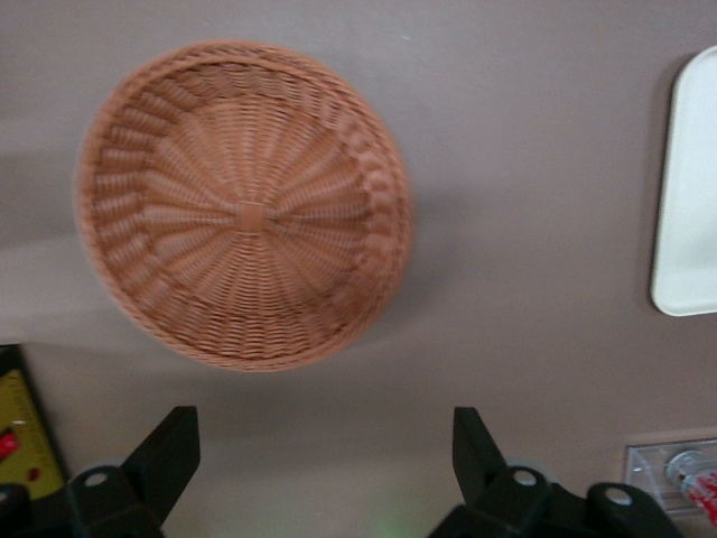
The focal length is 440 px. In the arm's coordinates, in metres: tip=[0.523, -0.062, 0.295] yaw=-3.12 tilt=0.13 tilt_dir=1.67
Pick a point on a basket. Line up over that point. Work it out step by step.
Basket: at (244, 212)
Where the gripper would land: (344, 244)
Offset right in the image ≈ -0.096 m
Offset up in the image ≈ 0.033 m
Image right, in the arm's axes = (cos(yaw), sin(yaw)) = (cos(-3.12), sin(-3.12)) = (-1.000, -0.022)
Image up, in the arm's axes = (-sin(yaw), cos(yaw)) = (0.022, -1.000)
Move = offset right × image right + offset up × image up = -0.096 × (-1.000, -0.022) + 0.033 × (0.022, -1.000) = (0.097, -0.031) m
New position = tip + move = (0.523, -0.062) + (0.097, -0.031) = (0.620, -0.093) m
Length of the move = √(0.097² + (-0.031)²) = 0.102 m
Already lined up (within 0.02 m)? 0.102 ≥ 0.02, so no
